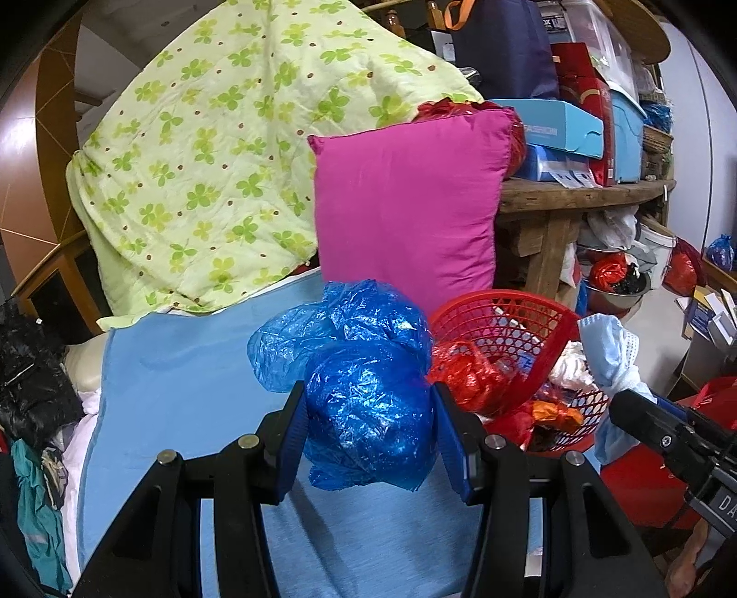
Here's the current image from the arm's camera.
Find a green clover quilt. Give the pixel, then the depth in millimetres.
(231, 161), 824 millimetres
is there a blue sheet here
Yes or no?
yes
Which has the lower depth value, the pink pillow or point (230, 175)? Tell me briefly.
The nearer one is the pink pillow.
